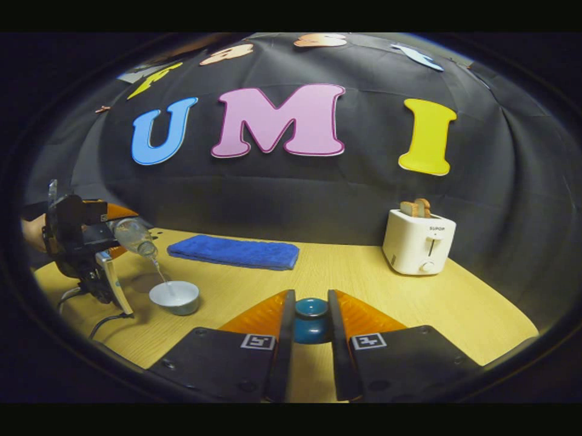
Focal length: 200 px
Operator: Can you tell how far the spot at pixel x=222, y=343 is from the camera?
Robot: It's roughly 6.3 centimeters from the lens.
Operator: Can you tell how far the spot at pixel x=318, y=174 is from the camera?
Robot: It's roughly 54.5 centimeters from the lens.
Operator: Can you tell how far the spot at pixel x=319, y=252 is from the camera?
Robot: It's roughly 55.3 centimeters from the lens.
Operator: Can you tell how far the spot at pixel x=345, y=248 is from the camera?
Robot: It's roughly 57.8 centimeters from the lens.
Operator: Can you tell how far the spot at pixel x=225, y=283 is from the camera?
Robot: It's roughly 37.9 centimeters from the lens.
